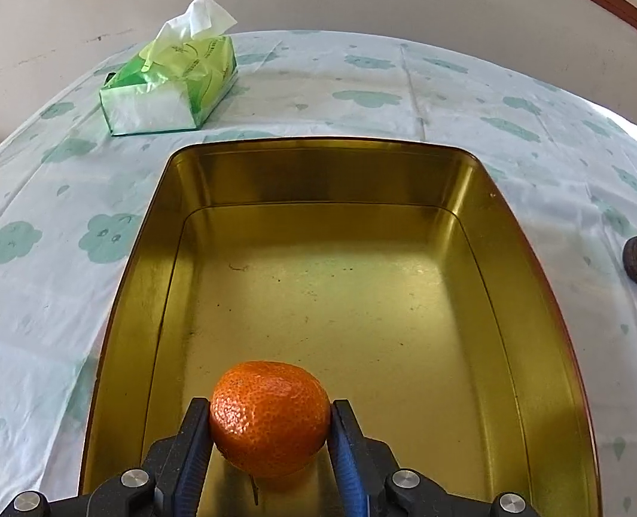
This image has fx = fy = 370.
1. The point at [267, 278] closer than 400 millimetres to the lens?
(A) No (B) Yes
B
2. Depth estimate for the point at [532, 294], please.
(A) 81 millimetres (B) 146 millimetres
B
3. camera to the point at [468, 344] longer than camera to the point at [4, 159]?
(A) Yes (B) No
B
